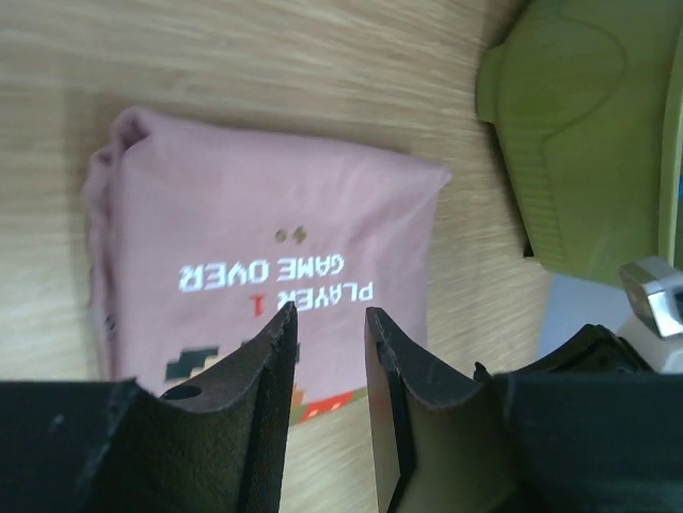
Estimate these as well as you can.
[request] The spot at pixel (x=9, y=320) and the spot at pixel (x=288, y=150): how much farther off is the second one, in cm? Round it. Answer in a sentence.
[reply] In this image, the spot at pixel (x=288, y=150) is behind the spot at pixel (x=9, y=320) by roughly 5 centimeters.
[request] Straight-line distance, the spot at pixel (x=288, y=150) to the spot at pixel (x=9, y=320), in cm? Round it. Answer in a sentence.
[reply] Between the spot at pixel (x=288, y=150) and the spot at pixel (x=9, y=320), the distance is 17 centimeters.
[request] Which of these is closer to the viewer: the spot at pixel (x=654, y=338) or the spot at pixel (x=17, y=332)? Answer in a sentence.
[reply] Of the spot at pixel (x=654, y=338) and the spot at pixel (x=17, y=332), the one in front from the camera's view is the spot at pixel (x=17, y=332).
[request] How far do you reckon the spot at pixel (x=558, y=339) is from the spot at pixel (x=654, y=338), in cm? Round it. Answer in a sentence.
[reply] The spot at pixel (x=654, y=338) lies at a distance from the spot at pixel (x=558, y=339) of about 51 centimeters.
[request] How far is the spot at pixel (x=647, y=270) from where the picture was taken, in cm? Round it. Answer in a sentence.
[reply] The scene depth at the spot at pixel (x=647, y=270) is 25 centimeters.
